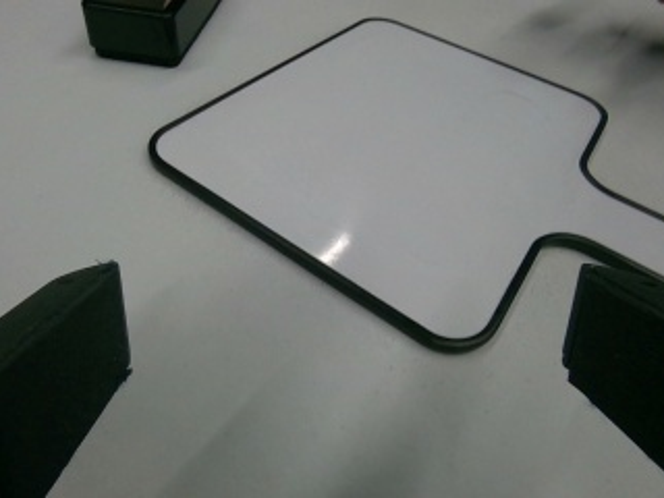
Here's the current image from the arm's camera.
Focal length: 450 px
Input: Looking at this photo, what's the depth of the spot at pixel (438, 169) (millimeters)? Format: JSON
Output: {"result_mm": 208}
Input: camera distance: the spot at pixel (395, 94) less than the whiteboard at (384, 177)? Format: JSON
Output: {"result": false}
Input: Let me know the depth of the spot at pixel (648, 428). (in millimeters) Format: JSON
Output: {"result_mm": 74}
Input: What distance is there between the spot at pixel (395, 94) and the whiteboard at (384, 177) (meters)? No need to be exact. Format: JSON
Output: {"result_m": 0.07}
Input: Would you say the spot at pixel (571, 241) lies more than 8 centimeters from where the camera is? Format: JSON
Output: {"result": true}
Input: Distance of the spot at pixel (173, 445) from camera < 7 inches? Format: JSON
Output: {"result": true}
